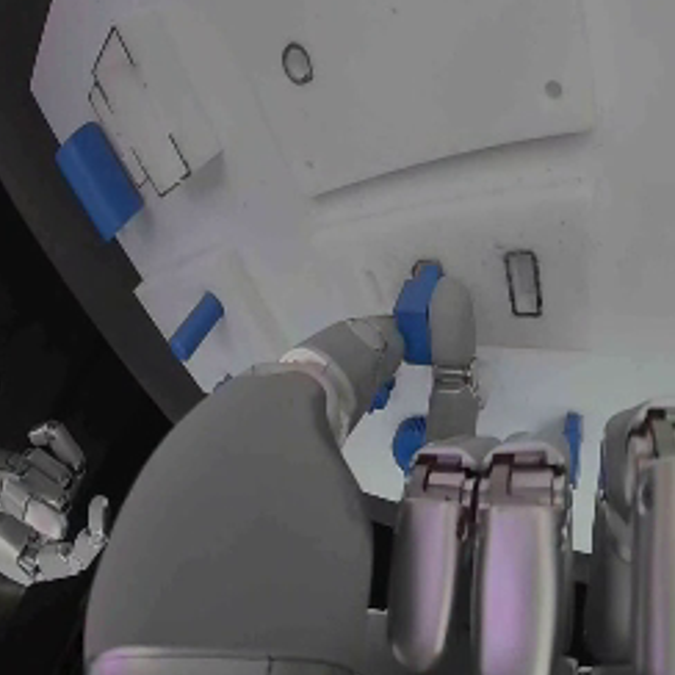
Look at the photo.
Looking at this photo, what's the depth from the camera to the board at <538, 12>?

About 7.6 cm.

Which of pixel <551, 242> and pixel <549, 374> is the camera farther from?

Pixel <549, 374>.

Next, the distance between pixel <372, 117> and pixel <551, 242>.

About 6.5 cm.

